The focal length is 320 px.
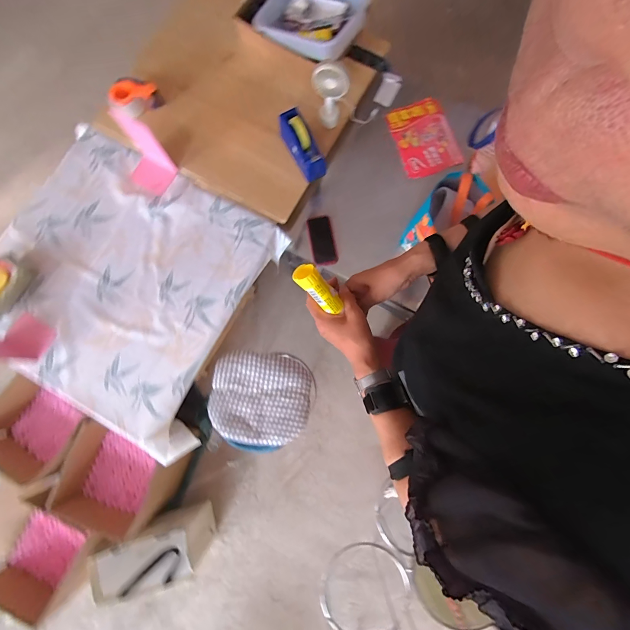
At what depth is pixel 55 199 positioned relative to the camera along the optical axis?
1.06 m

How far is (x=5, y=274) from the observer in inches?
38.37

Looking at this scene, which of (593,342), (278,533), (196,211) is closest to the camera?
(593,342)

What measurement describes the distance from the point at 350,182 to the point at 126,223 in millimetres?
785

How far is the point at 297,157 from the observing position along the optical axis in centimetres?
103.4

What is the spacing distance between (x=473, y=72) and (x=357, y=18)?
1.33 meters

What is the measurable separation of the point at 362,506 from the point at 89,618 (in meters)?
1.25

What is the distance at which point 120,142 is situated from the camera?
114.6 cm

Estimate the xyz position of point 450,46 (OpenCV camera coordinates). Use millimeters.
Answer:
(779, -1546, 1820)

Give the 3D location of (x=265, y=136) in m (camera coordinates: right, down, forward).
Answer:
(-0.181, -0.660, 1.167)

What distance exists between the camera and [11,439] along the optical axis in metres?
1.18

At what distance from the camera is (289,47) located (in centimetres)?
109.4

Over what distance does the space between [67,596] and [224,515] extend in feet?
1.76

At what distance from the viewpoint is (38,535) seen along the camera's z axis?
114.2 cm

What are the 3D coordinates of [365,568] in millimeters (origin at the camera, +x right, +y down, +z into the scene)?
(216, 1087, 1357)

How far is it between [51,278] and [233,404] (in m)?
0.73

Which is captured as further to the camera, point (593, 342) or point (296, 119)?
point (296, 119)

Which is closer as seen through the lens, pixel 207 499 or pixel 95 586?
pixel 95 586

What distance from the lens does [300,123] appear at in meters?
0.99

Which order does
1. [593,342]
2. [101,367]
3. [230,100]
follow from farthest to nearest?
[230,100] > [101,367] > [593,342]

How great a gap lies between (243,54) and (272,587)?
83.82 inches

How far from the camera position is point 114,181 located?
105.5 cm

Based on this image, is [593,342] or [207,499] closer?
[593,342]
